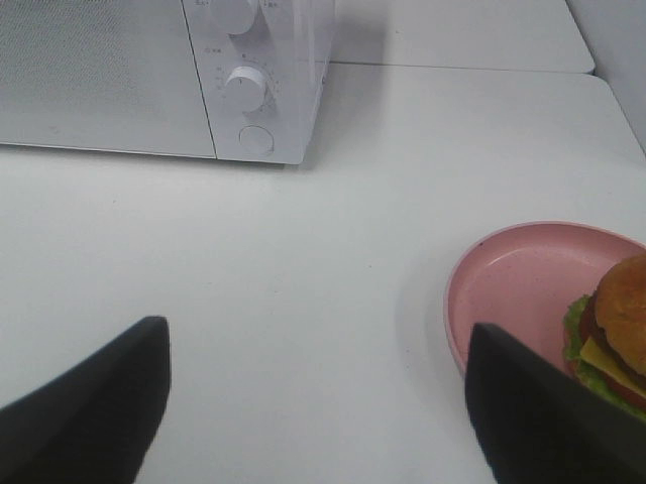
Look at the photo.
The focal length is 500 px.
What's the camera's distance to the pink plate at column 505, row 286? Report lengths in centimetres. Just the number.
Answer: 42
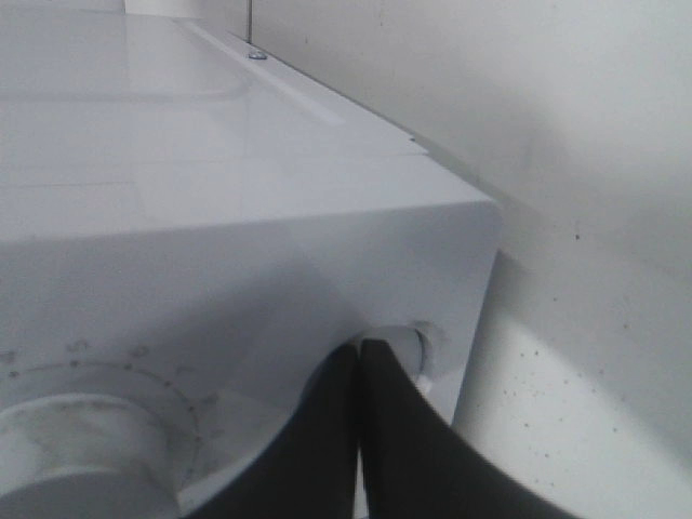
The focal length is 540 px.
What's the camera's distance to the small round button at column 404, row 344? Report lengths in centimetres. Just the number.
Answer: 12
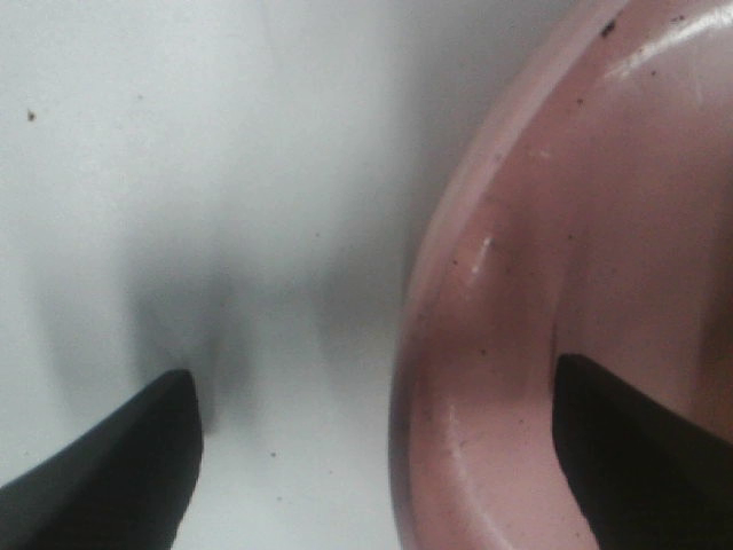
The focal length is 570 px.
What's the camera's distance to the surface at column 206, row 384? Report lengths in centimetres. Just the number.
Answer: 11
